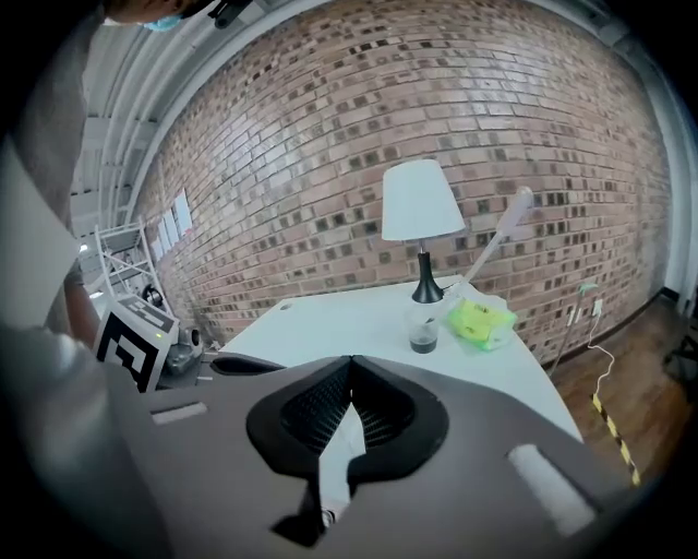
Query: Which is more close to camera, pixel <290, 187> or pixel <480, 379>? Answer in a sentence.
Result: Between pixel <290, 187> and pixel <480, 379>, the one that comes first in depth is pixel <480, 379>.
Query: Of pixel <257, 178> and pixel <371, 152>, which lies nearer to the camera? Answer in a sentence.
Result: Between pixel <257, 178> and pixel <371, 152>, the one closer to the camera is pixel <371, 152>.
Query: Tell me which of pixel <493, 281> and pixel <431, 322> sits nearer to the lens. Answer in a sentence.
Result: Between pixel <493, 281> and pixel <431, 322>, the one closer to the camera is pixel <431, 322>.
